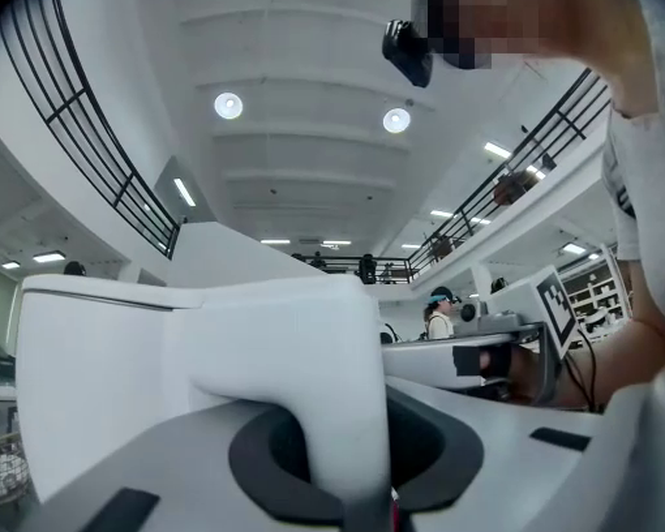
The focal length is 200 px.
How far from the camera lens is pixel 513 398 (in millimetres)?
87

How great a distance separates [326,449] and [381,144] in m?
4.977

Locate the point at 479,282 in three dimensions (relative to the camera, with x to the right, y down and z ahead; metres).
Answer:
(2.518, 0.231, 2.856)

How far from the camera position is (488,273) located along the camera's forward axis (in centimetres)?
293.6

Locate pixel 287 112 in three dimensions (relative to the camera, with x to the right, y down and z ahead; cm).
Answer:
(-94.3, -309.4, 348.8)

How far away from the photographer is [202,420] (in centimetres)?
5.9

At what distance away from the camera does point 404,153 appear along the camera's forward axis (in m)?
4.125

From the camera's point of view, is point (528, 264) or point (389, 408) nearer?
point (389, 408)

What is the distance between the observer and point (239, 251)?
3.212m

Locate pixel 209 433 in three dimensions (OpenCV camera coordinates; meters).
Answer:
(-0.048, 0.061, 0.052)

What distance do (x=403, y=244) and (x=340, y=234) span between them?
7.006 ft

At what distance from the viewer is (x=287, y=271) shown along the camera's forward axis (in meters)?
3.192

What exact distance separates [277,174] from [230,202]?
5.604 ft

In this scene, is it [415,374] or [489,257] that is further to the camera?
[489,257]

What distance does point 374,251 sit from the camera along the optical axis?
673.0 cm

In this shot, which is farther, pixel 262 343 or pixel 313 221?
pixel 313 221

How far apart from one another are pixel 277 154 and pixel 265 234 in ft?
9.000

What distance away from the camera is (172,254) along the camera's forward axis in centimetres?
300.8

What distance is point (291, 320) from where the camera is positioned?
7.4 cm

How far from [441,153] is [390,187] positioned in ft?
4.952

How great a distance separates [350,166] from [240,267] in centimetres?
338.0

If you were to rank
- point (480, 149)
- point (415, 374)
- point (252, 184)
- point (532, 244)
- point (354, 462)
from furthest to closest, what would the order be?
point (252, 184) > point (480, 149) > point (532, 244) > point (415, 374) > point (354, 462)

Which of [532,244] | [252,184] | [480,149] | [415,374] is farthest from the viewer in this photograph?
[252,184]
